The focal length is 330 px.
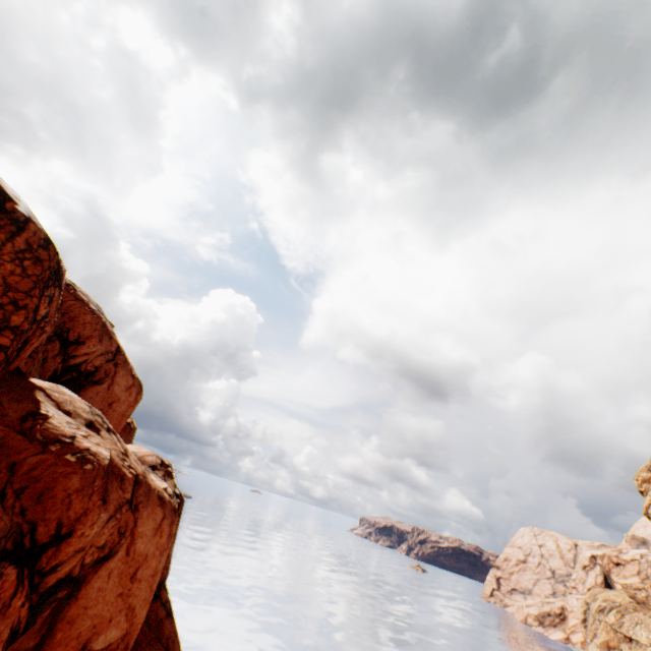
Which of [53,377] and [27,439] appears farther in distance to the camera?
[53,377]

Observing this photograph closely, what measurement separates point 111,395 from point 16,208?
21.7 metres

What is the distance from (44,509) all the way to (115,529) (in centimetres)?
489

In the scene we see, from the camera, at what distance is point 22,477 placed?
10.7m

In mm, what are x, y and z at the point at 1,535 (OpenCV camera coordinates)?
(-9448, 6125, 9492)

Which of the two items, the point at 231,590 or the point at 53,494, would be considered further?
the point at 231,590

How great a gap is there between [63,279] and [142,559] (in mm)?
15295

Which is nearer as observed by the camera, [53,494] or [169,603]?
[53,494]

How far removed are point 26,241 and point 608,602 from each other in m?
123

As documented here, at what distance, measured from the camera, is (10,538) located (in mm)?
9758

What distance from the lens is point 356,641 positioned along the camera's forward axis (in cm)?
4669

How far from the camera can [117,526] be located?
14711 millimetres

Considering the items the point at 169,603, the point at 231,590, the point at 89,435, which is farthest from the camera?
the point at 231,590

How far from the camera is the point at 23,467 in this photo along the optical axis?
10.8 meters

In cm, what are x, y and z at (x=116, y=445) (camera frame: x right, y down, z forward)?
(-1096, 627, 1706)

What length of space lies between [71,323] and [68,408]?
10.2 metres

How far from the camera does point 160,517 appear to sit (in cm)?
1955

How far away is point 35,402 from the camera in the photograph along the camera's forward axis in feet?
42.4

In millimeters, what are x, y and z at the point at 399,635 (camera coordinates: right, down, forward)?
(12312, 51711, 54344)

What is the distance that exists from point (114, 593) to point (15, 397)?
36.5 ft

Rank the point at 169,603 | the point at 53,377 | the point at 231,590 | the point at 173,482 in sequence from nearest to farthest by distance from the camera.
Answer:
the point at 53,377
the point at 169,603
the point at 173,482
the point at 231,590

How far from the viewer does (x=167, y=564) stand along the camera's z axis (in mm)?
25594

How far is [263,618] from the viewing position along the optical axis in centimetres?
4491
